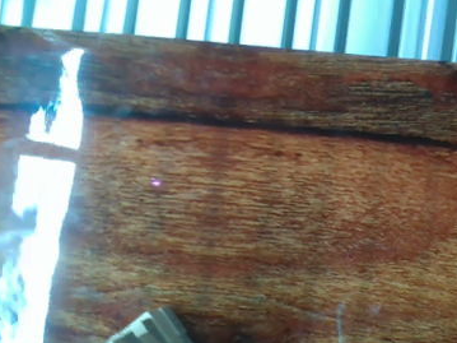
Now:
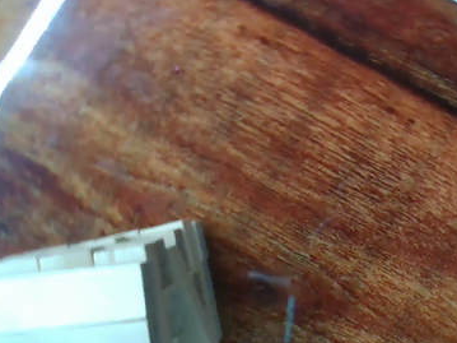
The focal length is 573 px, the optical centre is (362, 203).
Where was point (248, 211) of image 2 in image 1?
[202, 280]
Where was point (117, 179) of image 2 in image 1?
[92, 299]
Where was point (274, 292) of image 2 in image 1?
[249, 336]
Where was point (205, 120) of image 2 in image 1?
[139, 224]
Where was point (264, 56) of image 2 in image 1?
[164, 155]
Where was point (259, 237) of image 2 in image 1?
[219, 298]
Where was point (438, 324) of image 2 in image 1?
[389, 304]
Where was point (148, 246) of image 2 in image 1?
[117, 341]
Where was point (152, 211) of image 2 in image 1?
[128, 313]
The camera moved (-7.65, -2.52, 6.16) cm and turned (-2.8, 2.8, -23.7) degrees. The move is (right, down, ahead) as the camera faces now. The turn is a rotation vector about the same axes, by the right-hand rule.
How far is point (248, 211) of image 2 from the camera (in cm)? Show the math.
In image 1: (202, 280)
Lens distortion: small
With the camera's turn undone = (202, 280) rotated by (2.8, -2.8, 23.7) degrees = (160, 176)
Parallax in x = 160 - 248 = -88 px
Pixels from centre = 160 - 362 = -202 px
Depth = (focal length * move right - pixels from centre * move ahead) / parallax = (573 * (-7.65) - (-202) * 6.16) / (-88) = (-4383.45 - (-1244.32)) / (-88) = -3139.13 / (-88) = 35.7 cm
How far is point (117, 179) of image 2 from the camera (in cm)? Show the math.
In image 1: (92, 299)
Lens distortion: small
With the camera's turn undone = (92, 299) rotated by (2.8, -2.8, 23.7) degrees = (48, 149)
Parallax in x = 48 - 117 = -69 px
Pixels from centre = 48 - 362 = -314 px
Depth = (focal length * move right - pixels from centre * move ahead) / parallax = (573 * (-7.65) - (-314) * 6.16) / (-69) = (-4383.45 - (-1934.24)) / (-69) = -2449.21 / (-69) = 35.5 cm
